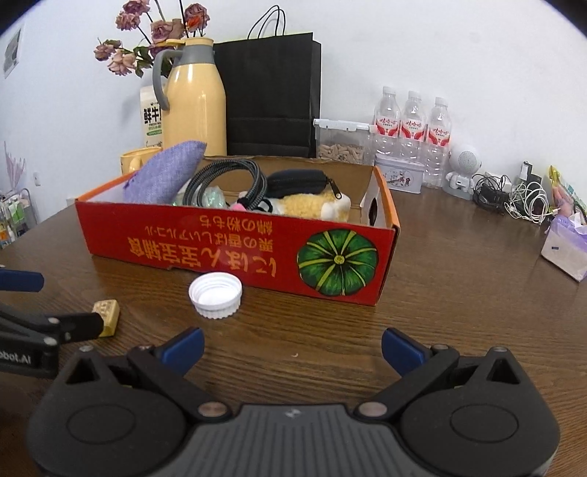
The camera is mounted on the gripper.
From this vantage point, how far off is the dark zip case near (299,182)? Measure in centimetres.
The dark zip case near (299,182) sits about 26.8 cm away.
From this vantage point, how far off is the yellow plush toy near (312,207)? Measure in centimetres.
The yellow plush toy near (312,207) sits about 24.5 cm away.
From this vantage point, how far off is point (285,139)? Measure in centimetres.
Point (285,139) sits about 55.4 cm away.
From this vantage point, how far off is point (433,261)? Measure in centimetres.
Point (433,261) sits about 28.5 cm away.
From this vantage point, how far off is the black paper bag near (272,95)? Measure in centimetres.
The black paper bag near (272,95) sits about 51.3 cm away.
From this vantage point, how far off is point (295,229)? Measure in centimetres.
Point (295,229) sits about 19.0 cm away.
